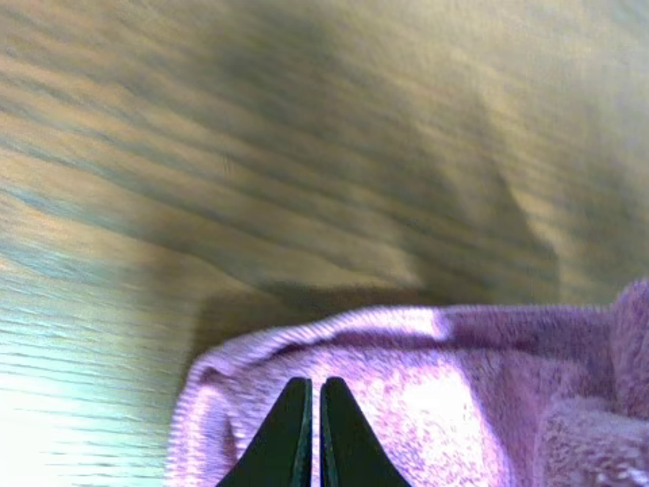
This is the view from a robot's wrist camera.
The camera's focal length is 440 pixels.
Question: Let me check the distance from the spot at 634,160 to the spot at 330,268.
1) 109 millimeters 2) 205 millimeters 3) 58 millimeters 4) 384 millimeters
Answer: 2

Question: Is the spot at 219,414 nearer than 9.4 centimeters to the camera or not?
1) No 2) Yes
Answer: 1

